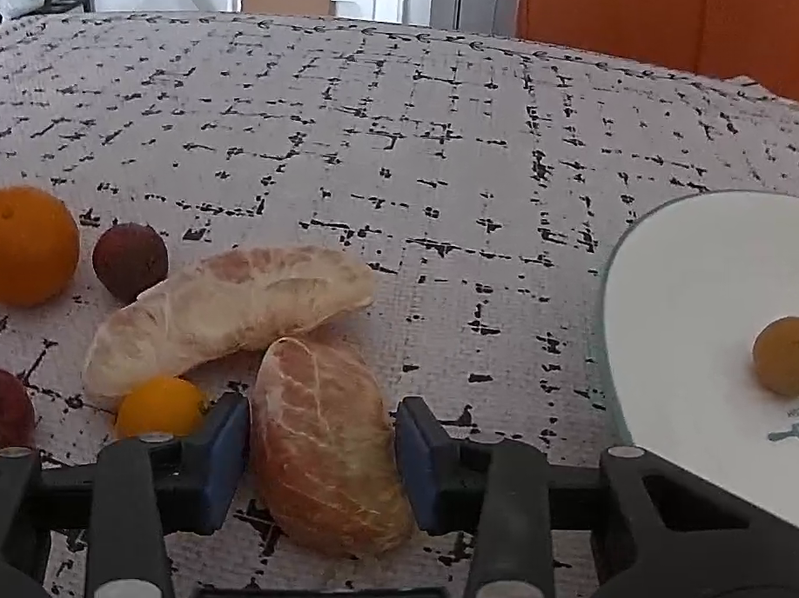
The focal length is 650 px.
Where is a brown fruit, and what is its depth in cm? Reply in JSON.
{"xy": [130, 255], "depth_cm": 20.4}
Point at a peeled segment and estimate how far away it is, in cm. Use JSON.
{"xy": [256, 295], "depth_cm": 18.7}
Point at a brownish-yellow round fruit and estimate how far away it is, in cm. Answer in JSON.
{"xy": [792, 354], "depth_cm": 16.0}
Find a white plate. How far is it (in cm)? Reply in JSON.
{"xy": [701, 275], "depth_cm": 18.8}
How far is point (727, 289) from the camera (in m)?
0.190
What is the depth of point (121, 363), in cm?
17.1
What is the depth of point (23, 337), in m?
0.196
